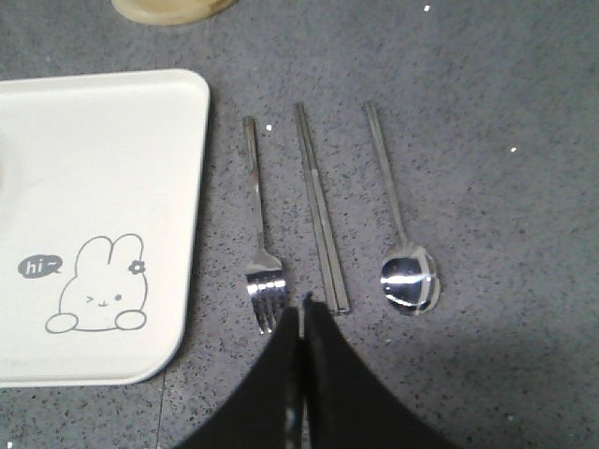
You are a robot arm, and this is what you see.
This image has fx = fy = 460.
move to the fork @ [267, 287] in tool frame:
1 in to the left; 3 in down; 6 in forward
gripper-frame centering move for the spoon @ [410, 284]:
3 in to the right; 3 in down
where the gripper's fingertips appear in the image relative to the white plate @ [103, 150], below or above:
below
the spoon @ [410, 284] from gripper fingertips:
8 in
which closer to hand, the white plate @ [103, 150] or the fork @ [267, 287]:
the fork
